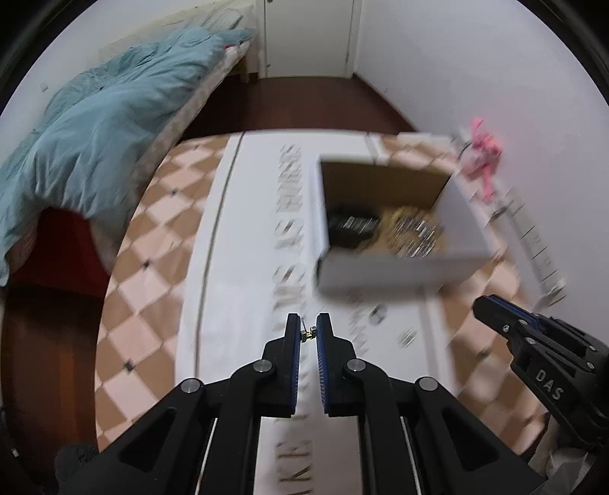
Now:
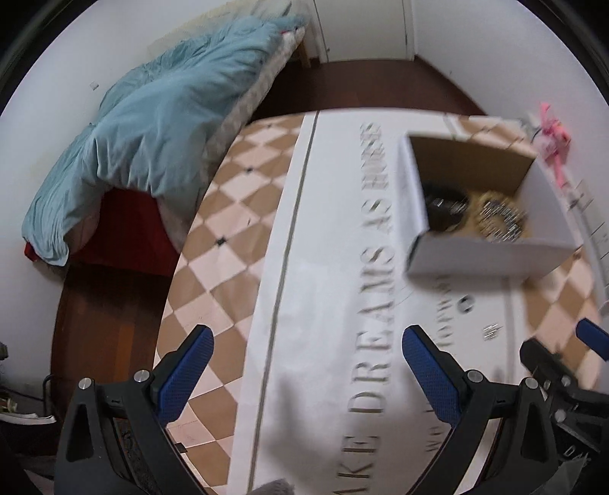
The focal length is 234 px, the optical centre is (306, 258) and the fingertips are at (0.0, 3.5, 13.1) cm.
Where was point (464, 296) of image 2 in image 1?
[376, 306]
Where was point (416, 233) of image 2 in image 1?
[317, 257]
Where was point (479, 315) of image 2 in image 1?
[393, 323]
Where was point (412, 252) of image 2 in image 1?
[317, 272]
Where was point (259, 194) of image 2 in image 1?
[181, 217]
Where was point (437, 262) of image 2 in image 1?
[345, 279]
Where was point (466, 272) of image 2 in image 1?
[376, 285]
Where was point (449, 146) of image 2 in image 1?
[360, 169]
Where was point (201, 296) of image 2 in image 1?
[131, 318]
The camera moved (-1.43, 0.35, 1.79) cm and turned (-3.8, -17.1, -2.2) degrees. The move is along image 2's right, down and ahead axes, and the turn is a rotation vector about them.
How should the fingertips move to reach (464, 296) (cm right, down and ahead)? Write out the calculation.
Same point in image 1: (376, 306)
Lens distortion: too large to triangulate
Estimated depth ≈ 17.4 cm
Right of the camera ≈ 14.3 cm
Down from the camera ≈ 3.4 cm
Offset = (right, down, depth) − fingertips = (14.3, 3.4, 17.4) − (0.0, 3.5, 13.1) = (14.3, -0.1, 4.3) cm
Is that point where the fingertips would close? no
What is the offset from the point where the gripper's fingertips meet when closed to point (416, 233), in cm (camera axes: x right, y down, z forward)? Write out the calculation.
Same point in image 1: (317, 257)
Lens distortion: too large to triangulate
Estimated depth ≈ 14.3 cm
Right of the camera ≈ 7.3 cm
Down from the camera ≈ -1.7 cm
Offset = (right, down, depth) − fingertips = (7.3, -1.7, 14.3) − (0.0, 3.5, 13.1) = (7.3, -5.2, 1.2) cm
Is that point where the fingertips would close? no
